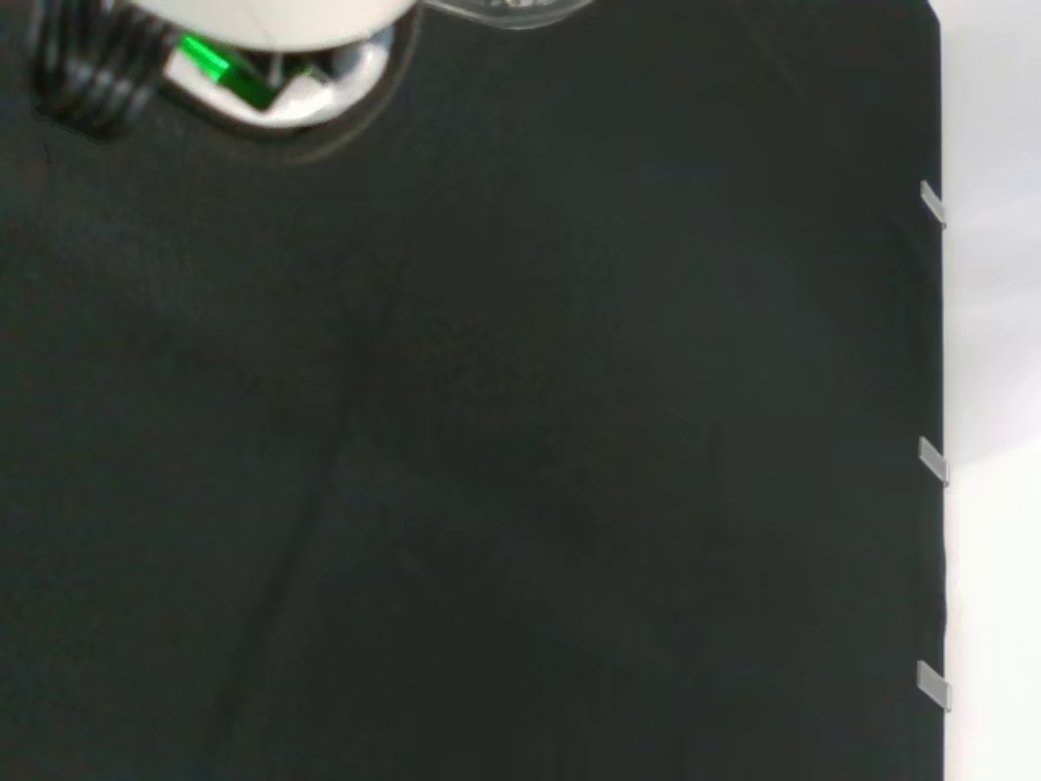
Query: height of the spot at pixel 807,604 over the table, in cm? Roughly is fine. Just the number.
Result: 0
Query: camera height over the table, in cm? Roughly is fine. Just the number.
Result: 28
